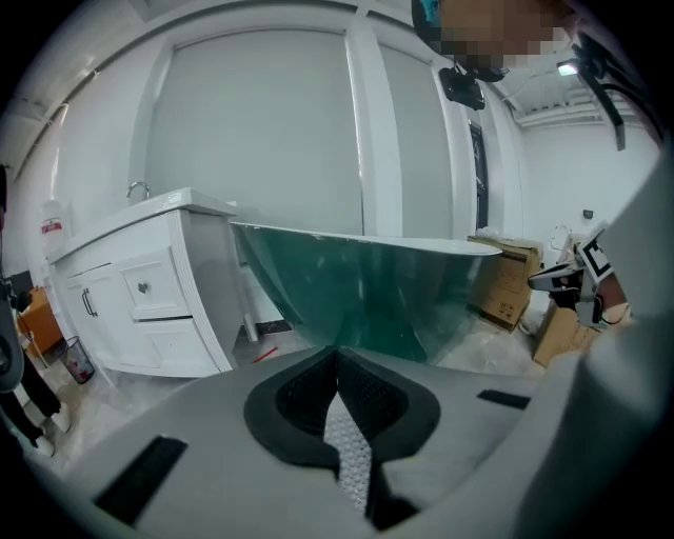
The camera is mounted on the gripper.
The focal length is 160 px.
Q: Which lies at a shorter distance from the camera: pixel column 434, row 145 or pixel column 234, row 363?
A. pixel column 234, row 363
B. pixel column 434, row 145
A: A
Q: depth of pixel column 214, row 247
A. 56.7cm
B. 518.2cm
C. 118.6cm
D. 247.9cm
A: A
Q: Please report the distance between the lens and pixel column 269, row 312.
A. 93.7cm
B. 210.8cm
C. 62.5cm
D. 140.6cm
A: A
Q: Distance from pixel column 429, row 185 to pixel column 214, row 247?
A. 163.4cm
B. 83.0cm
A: A
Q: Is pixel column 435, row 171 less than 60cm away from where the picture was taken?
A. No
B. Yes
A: A
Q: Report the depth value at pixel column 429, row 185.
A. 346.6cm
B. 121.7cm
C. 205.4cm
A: B
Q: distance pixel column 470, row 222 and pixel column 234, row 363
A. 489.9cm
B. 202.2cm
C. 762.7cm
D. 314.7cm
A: B
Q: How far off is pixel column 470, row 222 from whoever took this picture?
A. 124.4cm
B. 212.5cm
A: A
